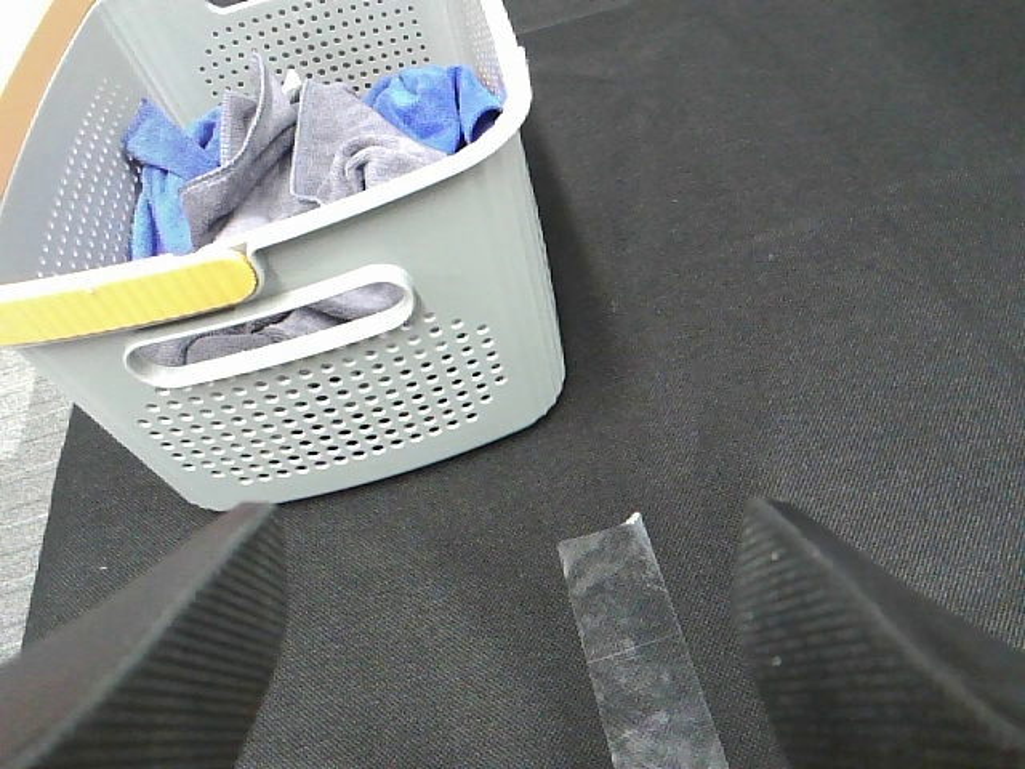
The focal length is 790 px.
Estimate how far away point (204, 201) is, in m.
0.424
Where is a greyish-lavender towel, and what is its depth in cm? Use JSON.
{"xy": [306, 152], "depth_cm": 46.3}
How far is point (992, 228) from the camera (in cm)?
46.4
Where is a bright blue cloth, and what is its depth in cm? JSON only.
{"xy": [425, 98], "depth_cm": 51.2}
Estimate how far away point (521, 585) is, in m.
0.384
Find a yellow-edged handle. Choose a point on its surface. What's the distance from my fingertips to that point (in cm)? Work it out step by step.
Where the fingertips would meet: pixel (509, 557), depth ≈ 12.1 cm
Yellow-edged handle: pixel (128, 303), depth ≈ 29.8 cm
Ahead = object depth - fingertip depth = 29.8 - 12.1 = 17.7 cm
Right of the fingertips ≈ -14.2 cm
Down from the fingertips ≈ -4.9 cm
Total distance = √(ahead² + right² + down²) = √(17.7² + (-14.2)² + (-4.9)²) = 23.2 cm
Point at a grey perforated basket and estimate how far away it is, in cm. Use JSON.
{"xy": [401, 401], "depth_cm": 38.2}
